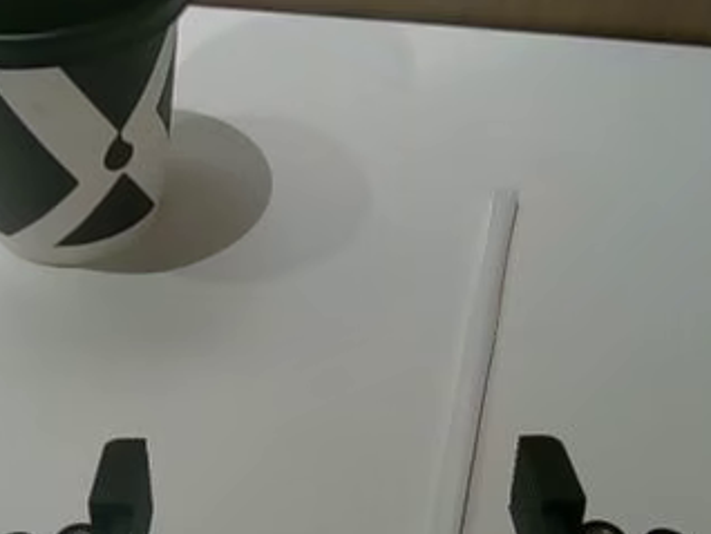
**Question:** quick check: the point at 271,463 or the point at 211,63 closer to cam?
**Answer:** The point at 271,463.

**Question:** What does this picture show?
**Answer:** A gripper's view of a white surface holding a green and white container and a slim white stick.

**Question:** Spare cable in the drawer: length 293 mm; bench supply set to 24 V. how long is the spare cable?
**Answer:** 293 mm

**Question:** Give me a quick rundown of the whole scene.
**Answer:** A white surface with a dark green and white patterned cup-like container at the upper left, casting a soft shadow to its right. A thin white stick, possibly a straw, lies on the right side. Two dark gripper fingertips show at the bottom edge.

**Question:** How far away does the straw @ 475,394 sit from the point where this was shot, in m?
**Answer:** 0.276 meters.

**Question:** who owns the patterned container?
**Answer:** Can't tell from the photo.

